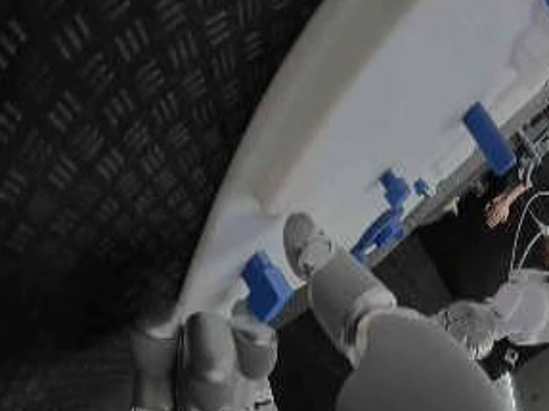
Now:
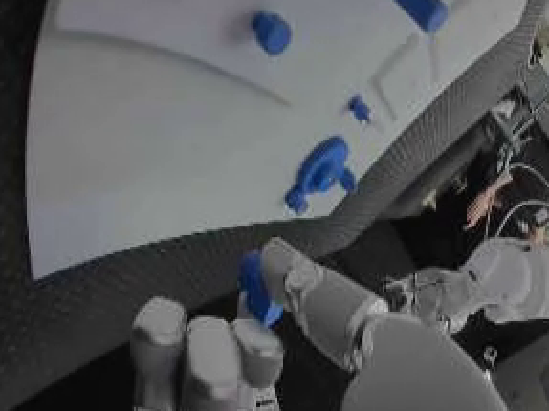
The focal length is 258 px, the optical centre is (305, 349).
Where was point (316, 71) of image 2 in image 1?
[400, 169]
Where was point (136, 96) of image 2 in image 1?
[285, 220]
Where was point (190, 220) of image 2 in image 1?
hidden
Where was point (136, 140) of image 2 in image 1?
[273, 247]
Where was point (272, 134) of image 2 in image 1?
[357, 216]
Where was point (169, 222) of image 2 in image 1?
hidden
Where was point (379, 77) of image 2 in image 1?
[440, 156]
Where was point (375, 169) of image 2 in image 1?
[416, 206]
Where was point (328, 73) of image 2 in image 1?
[407, 168]
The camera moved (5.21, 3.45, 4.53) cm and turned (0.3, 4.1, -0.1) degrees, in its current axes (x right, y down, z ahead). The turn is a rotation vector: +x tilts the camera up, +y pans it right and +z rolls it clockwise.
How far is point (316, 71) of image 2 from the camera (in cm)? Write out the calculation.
Same point in image 1: (400, 169)
Lens distortion: too large to triangulate
Estimated depth ≈ 12.7 cm
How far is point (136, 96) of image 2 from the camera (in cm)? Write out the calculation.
Same point in image 1: (285, 220)
Lens distortion: too large to triangulate
Estimated depth ≈ 7.3 cm
